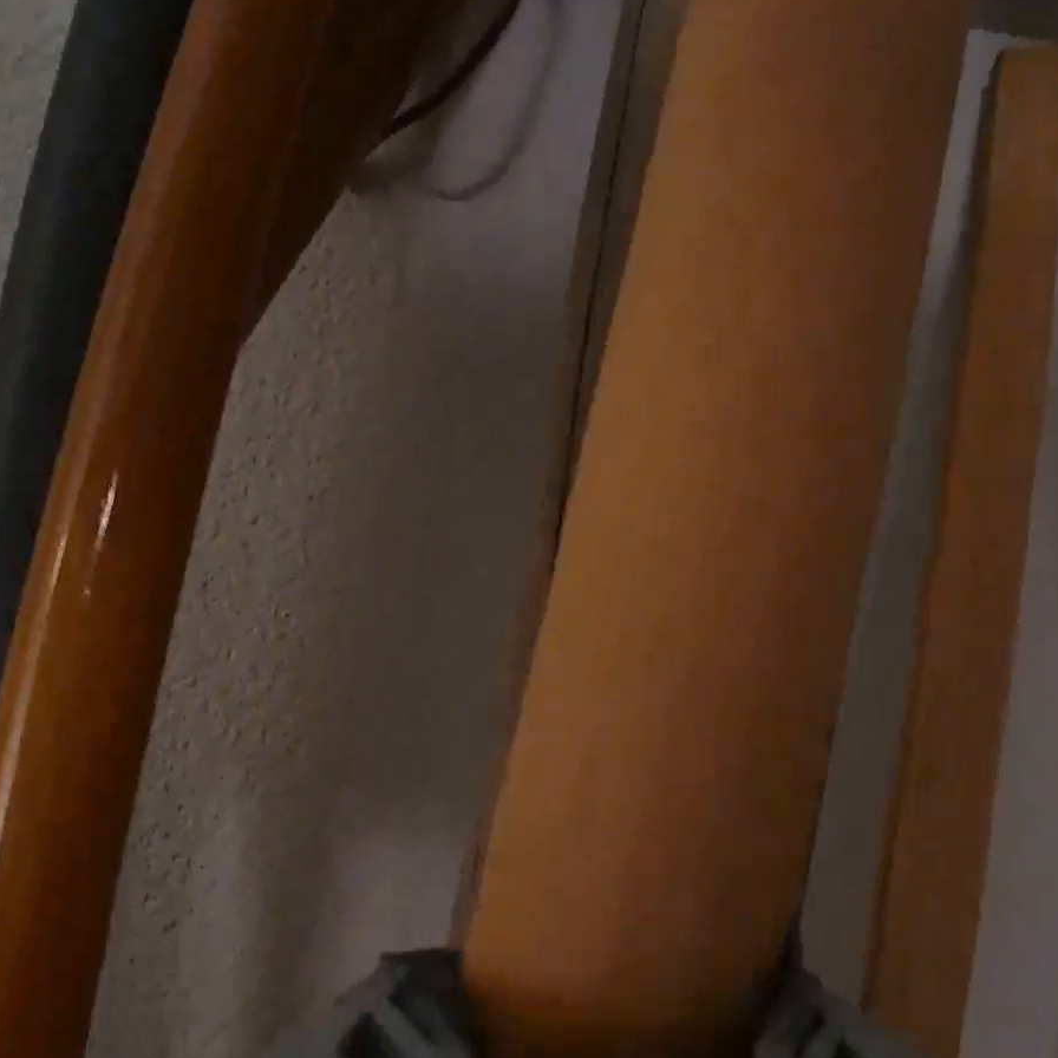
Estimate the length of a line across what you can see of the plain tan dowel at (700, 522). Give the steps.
Real size ≈ 2.8 cm
Opposite edges: (570, 496), (868, 557)
Apparent size = √((868 − 570)² + (557 − 496)²) = 304 px
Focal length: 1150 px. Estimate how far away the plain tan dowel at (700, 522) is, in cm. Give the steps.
Distance from the camera = focal length × real size ÷ apparent size = 1150 × 2.8 ÷ 304 = 10.6 cm
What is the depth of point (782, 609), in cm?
10.2
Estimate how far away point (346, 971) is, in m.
0.31
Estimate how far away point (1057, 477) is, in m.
0.31
